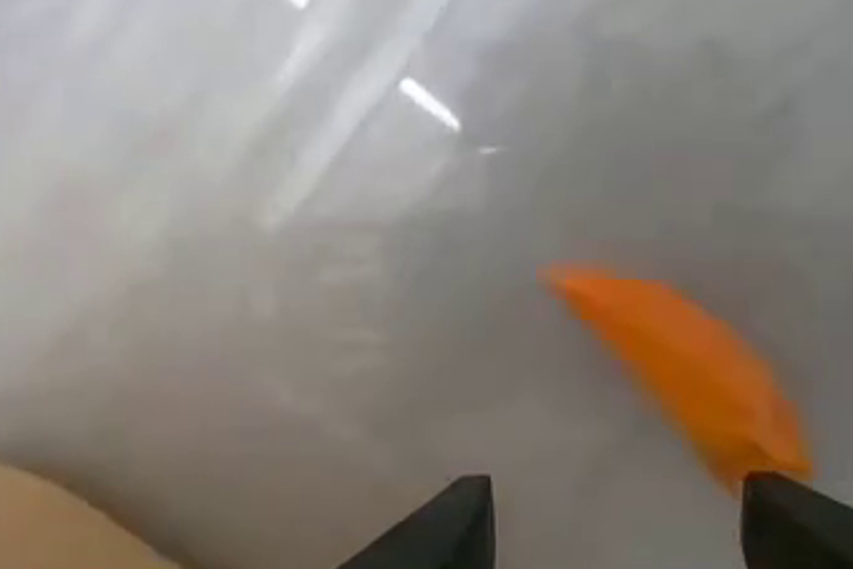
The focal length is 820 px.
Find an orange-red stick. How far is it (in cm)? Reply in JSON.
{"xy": [685, 371], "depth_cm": 13.1}
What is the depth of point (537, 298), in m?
0.135
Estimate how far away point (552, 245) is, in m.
0.133
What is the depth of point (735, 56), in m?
0.124
